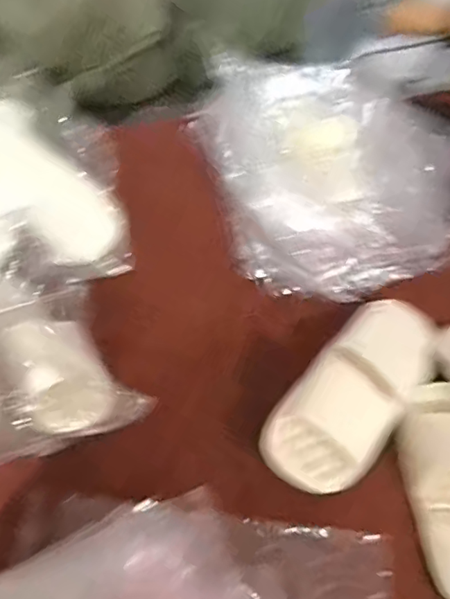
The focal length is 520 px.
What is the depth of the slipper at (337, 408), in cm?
61.1
